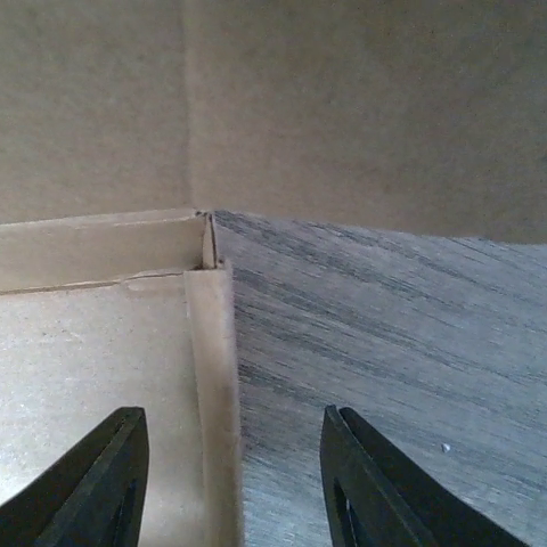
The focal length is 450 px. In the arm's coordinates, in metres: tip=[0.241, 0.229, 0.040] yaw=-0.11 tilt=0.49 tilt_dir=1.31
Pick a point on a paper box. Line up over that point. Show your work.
Paper box: at (51, 141)
Spot straight below the gripper: (229, 412)
Offset right in the image ≈ -0.048 m
Offset up in the image ≈ 0.071 m
Image right, in the arm's axes = (cos(yaw), sin(yaw)) = (cos(-0.11), sin(-0.11)) = (0.994, -0.110)
Image up, in the arm's axes = (-sin(yaw), cos(yaw)) = (0.110, 0.994)
Move = offset right · image right + offset up · image up = -0.048 · (0.994, -0.110) + 0.071 · (0.110, 0.994) = (-0.040, 0.076) m
Goal = tip + move = (0.241, 0.229) + (-0.040, 0.076) = (0.201, 0.305) m
Length of the move = √((-0.040)² + 0.076²) = 0.086 m
Lined up before the move (within 0.02 m)? 0.086 ≥ 0.02, so no
